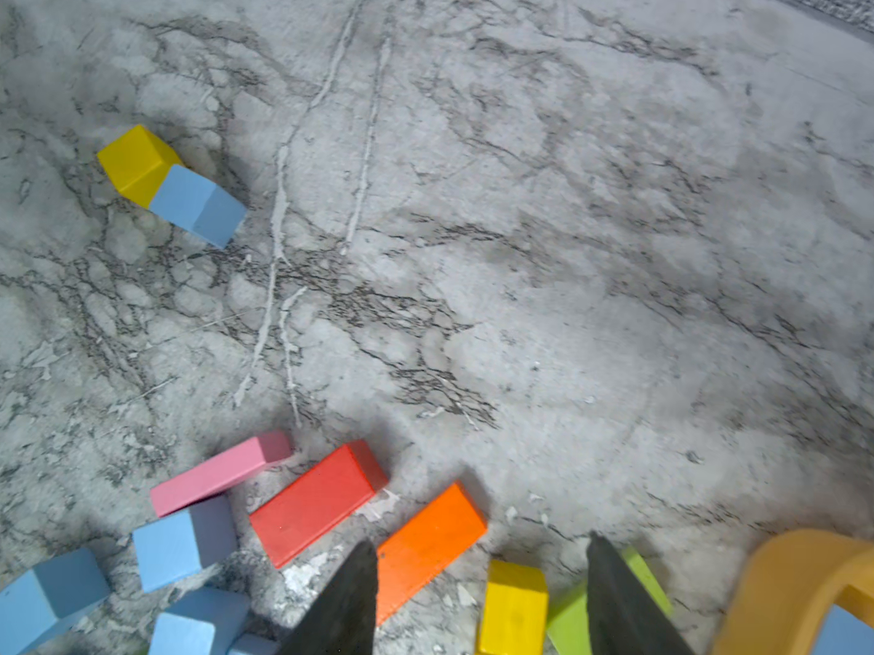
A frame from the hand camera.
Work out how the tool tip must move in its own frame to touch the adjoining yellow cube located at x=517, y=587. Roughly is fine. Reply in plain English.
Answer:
The move that takes the tool tip to the adjoining yellow cube located at x=517, y=587, in its own frame, is 0.02 m to the right, 0.11 m down and 0.07 m forward.
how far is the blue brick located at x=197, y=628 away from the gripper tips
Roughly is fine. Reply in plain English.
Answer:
Measured at the fingertips, my distance to the blue brick located at x=197, y=628 is 0.19 m.
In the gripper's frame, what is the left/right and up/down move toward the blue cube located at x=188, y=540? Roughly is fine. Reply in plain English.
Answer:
The in-plane displacement from the gripper axis to the blue cube located at x=188, y=540 amounts to 0.15 m to the left and 0.09 m down.
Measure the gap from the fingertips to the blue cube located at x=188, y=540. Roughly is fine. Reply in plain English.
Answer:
Straight-line range from the fingertips to the blue cube located at x=188, y=540: 0.19 m.
